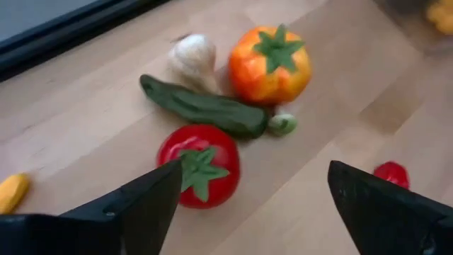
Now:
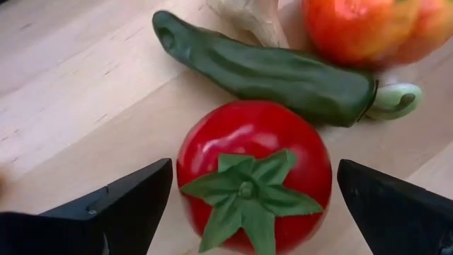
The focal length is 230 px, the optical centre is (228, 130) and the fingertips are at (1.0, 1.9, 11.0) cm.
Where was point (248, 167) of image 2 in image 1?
[194, 155]
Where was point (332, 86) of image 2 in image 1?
[243, 115]
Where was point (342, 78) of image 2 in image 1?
[249, 111]
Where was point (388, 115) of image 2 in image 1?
[280, 132]
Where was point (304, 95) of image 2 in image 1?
[228, 121]
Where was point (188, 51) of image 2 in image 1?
[161, 97]
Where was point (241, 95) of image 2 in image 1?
[192, 122]
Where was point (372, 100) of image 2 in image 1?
[266, 123]
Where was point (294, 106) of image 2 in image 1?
[225, 128]
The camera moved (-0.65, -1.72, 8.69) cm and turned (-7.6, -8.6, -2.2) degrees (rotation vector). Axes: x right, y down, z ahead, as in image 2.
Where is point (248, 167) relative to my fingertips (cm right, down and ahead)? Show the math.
In image 1: (194, 155)
Lens distortion: small
With the camera's turn undone = (194, 155) rotated by (7.6, 8.6, 2.2) degrees = (229, 124)
Disparity in y = 124 - 167 = -43 px
Pixels from centre = 124 - 130 = -6 px
Depth = (focal length * move down - pixels from centre * move ahead) / disparity = (230 * (-1.72) - (-6) * 8.69) / (-43) = (-395.6 - (-52.14)) / (-43) = -343.46 / (-43) = 8.0 cm
Right of the camera = (x - centre x) * depth / focal length = (248 - 228) * 8.0 / 230 = 0.7 cm
Down from the camera = (y - centre y) * depth / focal length = (167 - 130) * 8.0 / 230 = 1.3 cm
From the fingertips = (right, down, depth) - fingertips = (0.7, 1.3, 8.0) - (1.0, 1.9, 11.0) = (-0.3, -0.6, -3.0) cm
If I closed now, would that point be between the fingertips? maybe
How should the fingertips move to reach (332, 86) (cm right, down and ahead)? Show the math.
In image 1: (243, 115)
Lens distortion: small
With the camera's turn undone = (243, 115) rotated by (7.6, 8.6, 2.2) degrees = (280, 84)
Disparity in x = 280 - 332 = -52 px
Pixels from centre = 280 - 228 = 52 px
Depth = (focal length * move right - pixels from centre * move ahead) / disparity = (230 * (-0.65) - 52 * 8.69) / (-52) = (-149.5 - 451.88) / (-52) = -601.38 / (-52) = 11.6 cm
Right of the camera = (x - centre x) * depth / focal length = (332 - 228) * 11.6 / 230 = 5.2 cm
Down from the camera = (y - centre y) * depth / focal length = (86 - 130) * 11.6 / 230 = -2.2 cm
From the fingertips = (right, down, depth) - fingertips = (5.2, -2.2, 11.6) - (1.0, 1.9, 11.0) = (4.2, -4.1, 0.6) cm
If I closed now, would that point be between the fingertips? no
